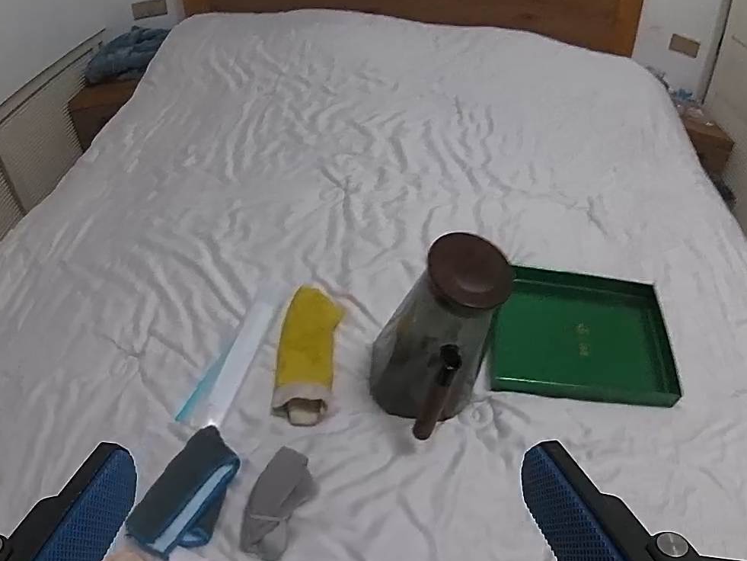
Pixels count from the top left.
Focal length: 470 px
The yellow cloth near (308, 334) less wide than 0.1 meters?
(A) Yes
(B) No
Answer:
(A) Yes
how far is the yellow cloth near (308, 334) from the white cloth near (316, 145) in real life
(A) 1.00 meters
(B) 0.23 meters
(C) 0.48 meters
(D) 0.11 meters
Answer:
(C) 0.48 meters
